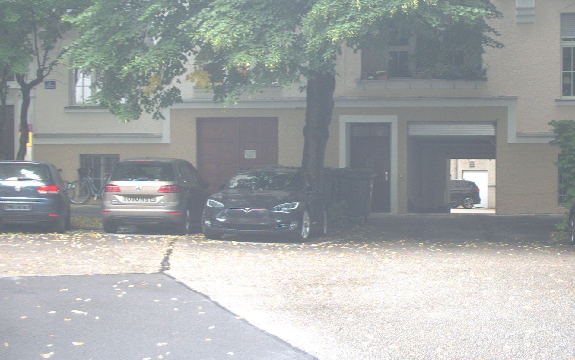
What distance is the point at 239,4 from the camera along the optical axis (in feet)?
60.1

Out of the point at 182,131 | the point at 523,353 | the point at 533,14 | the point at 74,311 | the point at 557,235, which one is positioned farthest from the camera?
the point at 182,131

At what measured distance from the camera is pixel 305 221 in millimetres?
18969

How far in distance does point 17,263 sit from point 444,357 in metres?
8.14

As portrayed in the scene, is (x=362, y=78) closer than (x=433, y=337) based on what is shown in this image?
No

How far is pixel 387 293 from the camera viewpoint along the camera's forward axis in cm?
1132

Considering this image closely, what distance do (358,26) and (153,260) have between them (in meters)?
4.91

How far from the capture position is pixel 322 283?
1249 cm

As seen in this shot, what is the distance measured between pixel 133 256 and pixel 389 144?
15.1 m

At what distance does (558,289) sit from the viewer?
11.9 metres

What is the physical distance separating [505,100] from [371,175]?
19.2 ft

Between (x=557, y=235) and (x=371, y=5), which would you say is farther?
(x=557, y=235)

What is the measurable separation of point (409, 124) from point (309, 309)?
19.3 meters

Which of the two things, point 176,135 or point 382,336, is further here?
point 176,135

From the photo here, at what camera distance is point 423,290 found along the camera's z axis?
38.5 ft

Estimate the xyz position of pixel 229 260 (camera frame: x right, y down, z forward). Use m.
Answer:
(-0.85, 1.16, 15.03)

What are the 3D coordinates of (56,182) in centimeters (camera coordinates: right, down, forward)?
(-457, 5, 2040)

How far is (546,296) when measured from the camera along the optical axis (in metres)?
11.3

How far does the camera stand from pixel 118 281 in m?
12.3

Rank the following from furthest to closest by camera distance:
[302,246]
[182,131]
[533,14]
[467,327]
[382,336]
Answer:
[182,131]
[533,14]
[302,246]
[467,327]
[382,336]

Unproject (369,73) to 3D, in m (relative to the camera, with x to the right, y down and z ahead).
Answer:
(2.33, -3.01, 29.50)

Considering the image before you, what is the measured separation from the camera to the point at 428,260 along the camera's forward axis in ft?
51.2

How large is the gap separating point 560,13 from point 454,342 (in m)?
21.7
